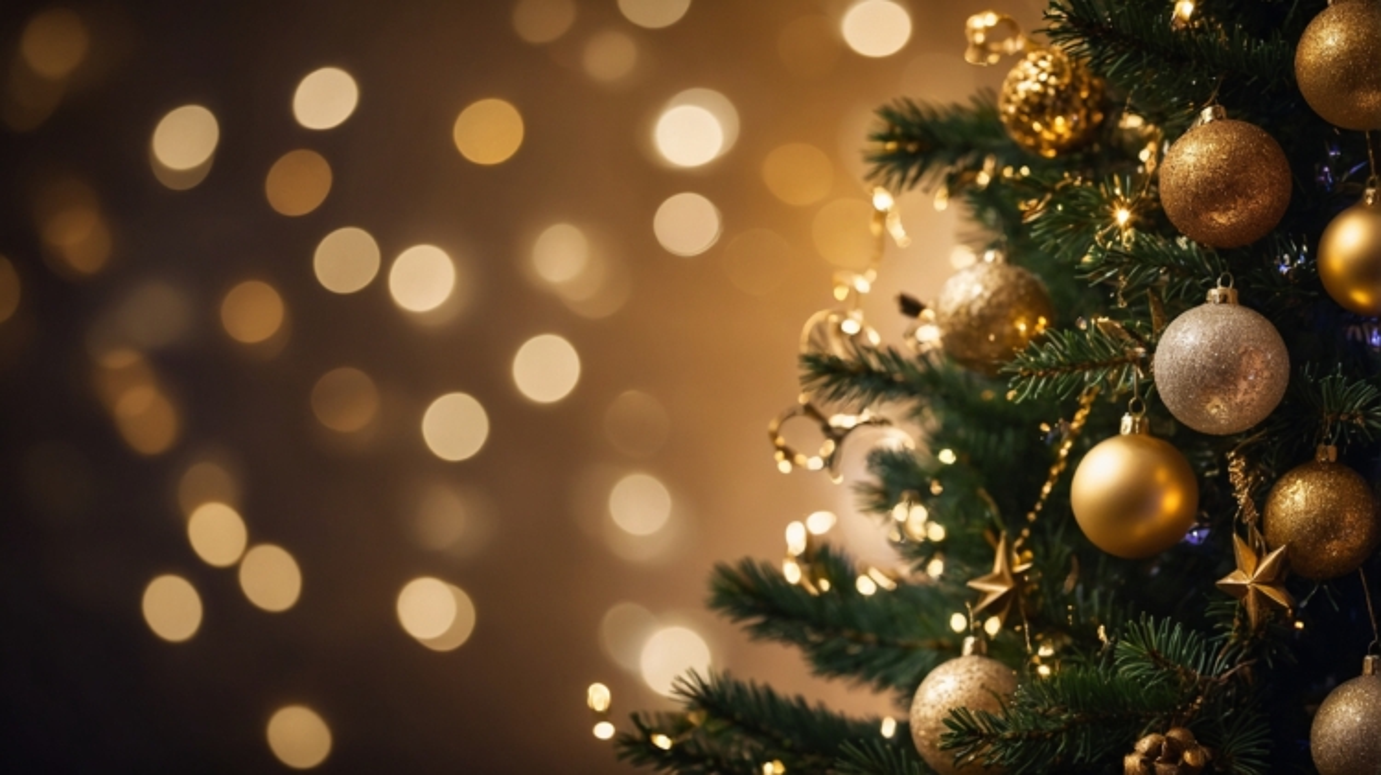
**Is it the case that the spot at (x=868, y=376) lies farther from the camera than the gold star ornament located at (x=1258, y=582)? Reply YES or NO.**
YES.

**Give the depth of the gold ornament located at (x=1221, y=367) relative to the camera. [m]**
0.600

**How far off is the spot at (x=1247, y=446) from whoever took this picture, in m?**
0.671

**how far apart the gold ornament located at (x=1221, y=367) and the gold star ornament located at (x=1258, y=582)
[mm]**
97

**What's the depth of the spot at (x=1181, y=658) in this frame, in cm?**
62.5

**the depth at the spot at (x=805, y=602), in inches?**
32.9

